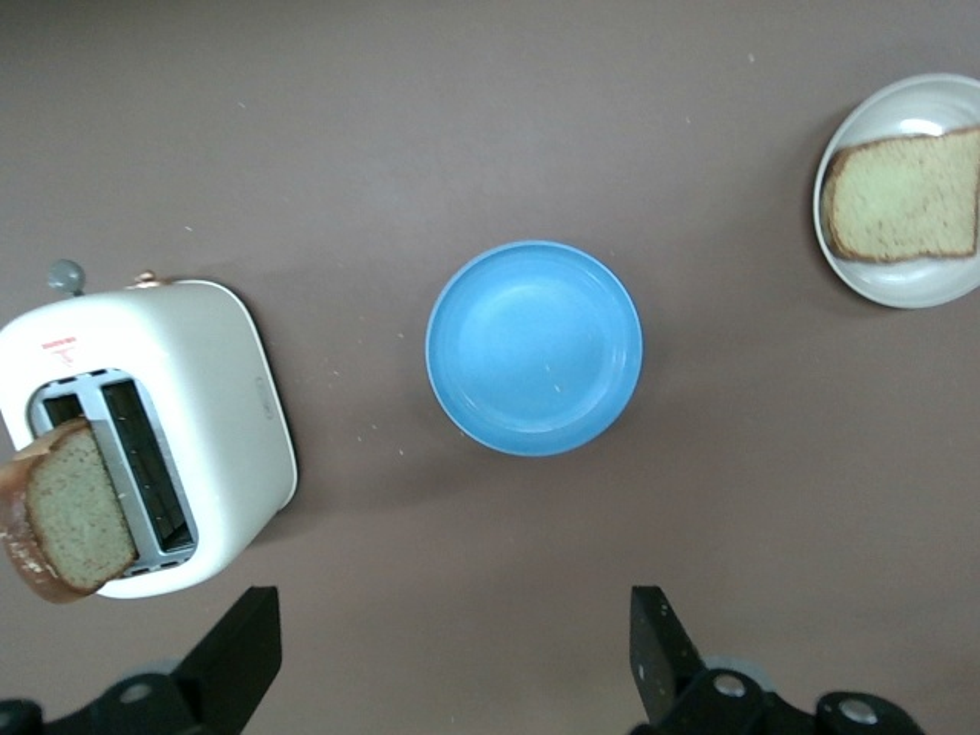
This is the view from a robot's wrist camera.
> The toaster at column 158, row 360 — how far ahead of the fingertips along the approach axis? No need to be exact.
24 centimetres
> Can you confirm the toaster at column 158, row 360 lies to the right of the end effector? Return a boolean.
False
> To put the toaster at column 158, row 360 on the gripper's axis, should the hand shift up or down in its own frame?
Up
